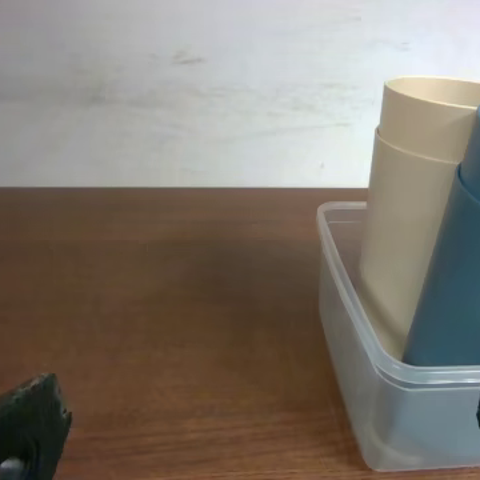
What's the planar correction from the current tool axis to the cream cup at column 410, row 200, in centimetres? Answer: right 7.9 centimetres / down 2.0 centimetres
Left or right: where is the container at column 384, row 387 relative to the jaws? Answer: right
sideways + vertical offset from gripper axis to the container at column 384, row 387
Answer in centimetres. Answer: right 5.4 centimetres / down 9.0 centimetres
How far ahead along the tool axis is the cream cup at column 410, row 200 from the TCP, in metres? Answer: 0.173 metres
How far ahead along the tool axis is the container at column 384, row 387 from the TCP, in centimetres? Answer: 9.2 centimetres
